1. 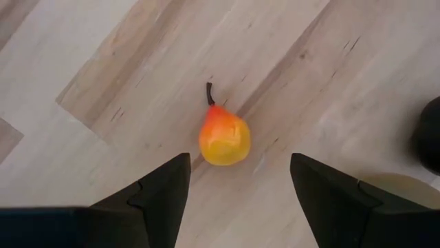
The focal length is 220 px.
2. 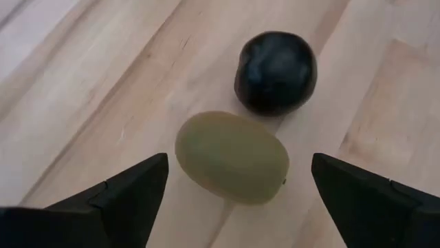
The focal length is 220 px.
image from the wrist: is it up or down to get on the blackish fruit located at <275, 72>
up
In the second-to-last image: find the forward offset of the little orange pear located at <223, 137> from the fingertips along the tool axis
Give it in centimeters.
1.5 centimetres
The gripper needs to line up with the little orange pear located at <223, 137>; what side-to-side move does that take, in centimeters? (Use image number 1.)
left 0.9 centimetres
